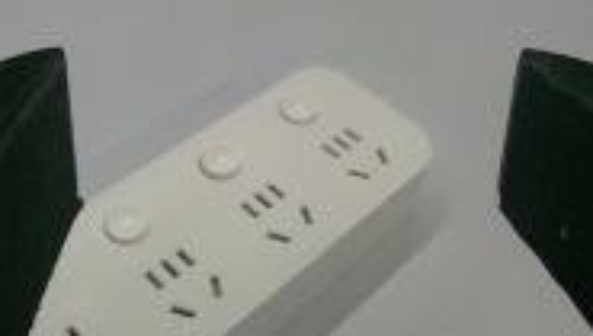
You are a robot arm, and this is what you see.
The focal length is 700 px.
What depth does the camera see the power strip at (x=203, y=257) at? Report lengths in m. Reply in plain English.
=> From where the picture was taken, the power strip at (x=203, y=257) is about 0.225 metres away.
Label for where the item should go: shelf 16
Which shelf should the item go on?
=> The item should go on shelf 16.
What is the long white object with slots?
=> It is a power strip.
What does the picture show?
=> A white power strip with buttons and sockets lies on a plain grey surface between two dark gripper fingers.
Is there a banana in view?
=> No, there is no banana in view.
